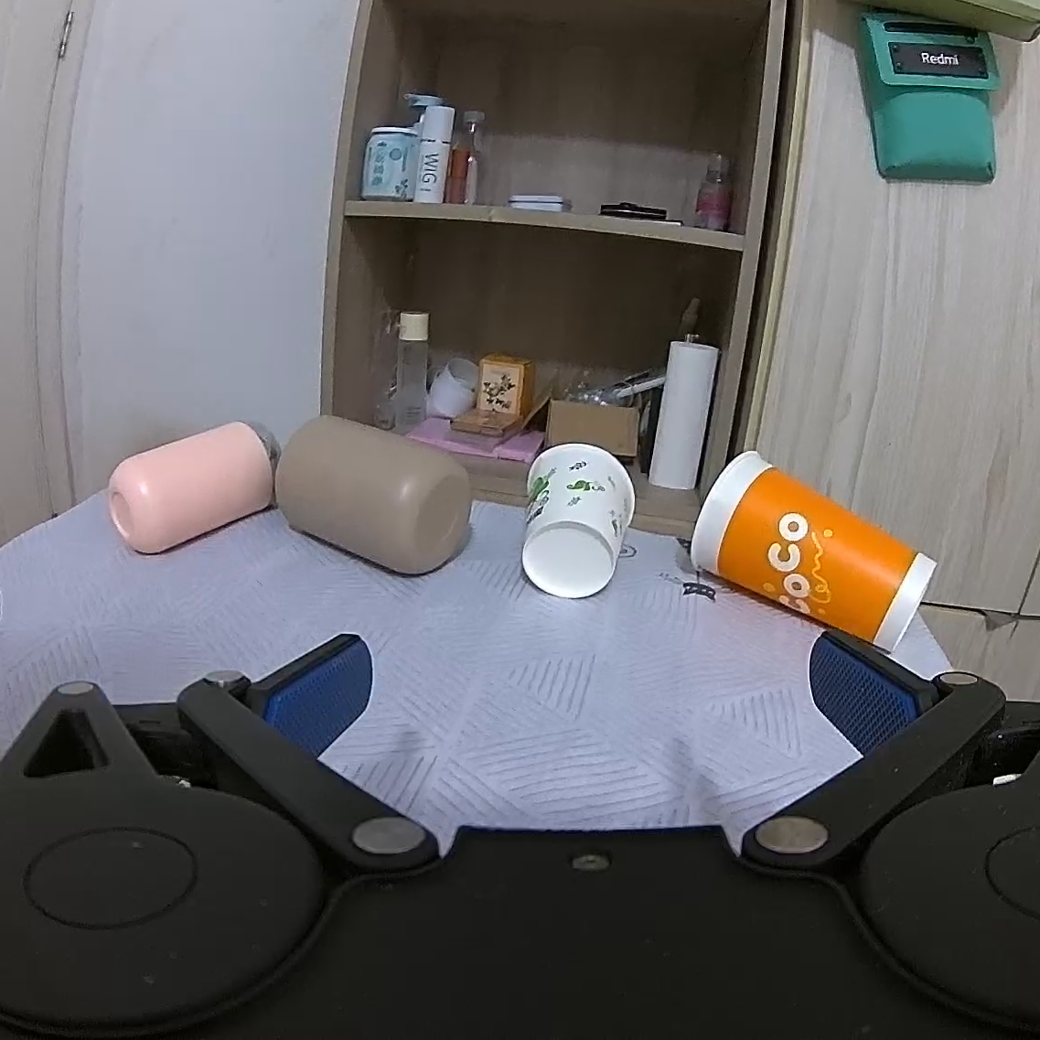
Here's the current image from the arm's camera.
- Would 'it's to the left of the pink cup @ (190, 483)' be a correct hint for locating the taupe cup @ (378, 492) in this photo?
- No
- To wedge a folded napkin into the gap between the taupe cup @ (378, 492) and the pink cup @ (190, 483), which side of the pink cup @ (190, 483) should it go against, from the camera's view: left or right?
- Right
